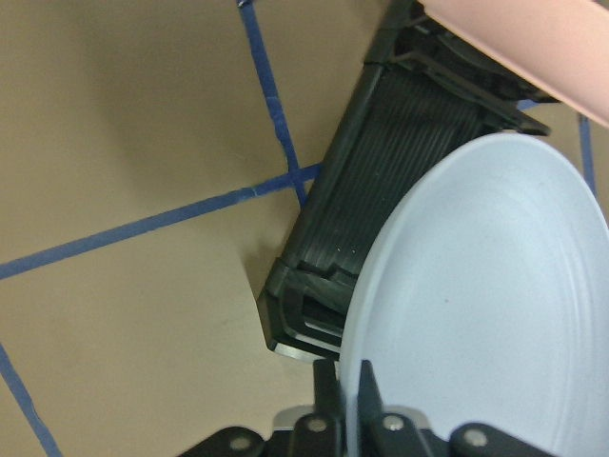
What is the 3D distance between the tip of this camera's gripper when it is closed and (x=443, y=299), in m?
0.066

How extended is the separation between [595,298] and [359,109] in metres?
0.191

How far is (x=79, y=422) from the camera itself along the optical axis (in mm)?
348

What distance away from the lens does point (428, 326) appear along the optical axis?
0.191 metres

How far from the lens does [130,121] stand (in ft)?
1.033

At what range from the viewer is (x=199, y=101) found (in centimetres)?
32.1

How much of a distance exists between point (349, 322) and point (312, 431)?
4.2cm

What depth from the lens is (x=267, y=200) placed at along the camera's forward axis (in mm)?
343

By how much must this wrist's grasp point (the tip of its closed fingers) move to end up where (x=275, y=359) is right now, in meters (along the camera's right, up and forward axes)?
(-0.040, -0.054, 0.217)

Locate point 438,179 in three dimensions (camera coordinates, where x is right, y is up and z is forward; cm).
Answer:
(5.2, 2.0, 17.8)

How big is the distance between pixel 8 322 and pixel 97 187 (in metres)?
0.118

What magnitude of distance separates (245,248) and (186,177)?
71 mm

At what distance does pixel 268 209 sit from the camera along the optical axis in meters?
0.344

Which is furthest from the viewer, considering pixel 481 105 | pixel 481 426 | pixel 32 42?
pixel 481 105

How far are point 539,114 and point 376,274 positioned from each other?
0.320 m

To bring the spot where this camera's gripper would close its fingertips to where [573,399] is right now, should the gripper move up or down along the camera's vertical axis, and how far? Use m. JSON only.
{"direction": "down", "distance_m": 0.032}

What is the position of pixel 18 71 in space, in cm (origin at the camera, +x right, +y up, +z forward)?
(-19.4, 10.4, 29.2)

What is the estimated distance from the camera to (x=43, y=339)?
32.8 cm

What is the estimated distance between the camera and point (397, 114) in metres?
0.329

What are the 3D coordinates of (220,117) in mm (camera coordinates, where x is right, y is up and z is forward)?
(-65, 81, 325)

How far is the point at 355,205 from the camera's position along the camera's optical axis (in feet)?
1.102

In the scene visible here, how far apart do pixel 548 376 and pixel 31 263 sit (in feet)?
1.114

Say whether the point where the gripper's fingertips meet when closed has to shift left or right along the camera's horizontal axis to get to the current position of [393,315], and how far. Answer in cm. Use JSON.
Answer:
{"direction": "right", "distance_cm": 2.3}

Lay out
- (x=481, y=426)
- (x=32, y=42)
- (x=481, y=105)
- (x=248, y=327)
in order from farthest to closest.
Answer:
(x=248, y=327) > (x=481, y=105) > (x=32, y=42) > (x=481, y=426)

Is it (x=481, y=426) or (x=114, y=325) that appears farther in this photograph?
(x=114, y=325)
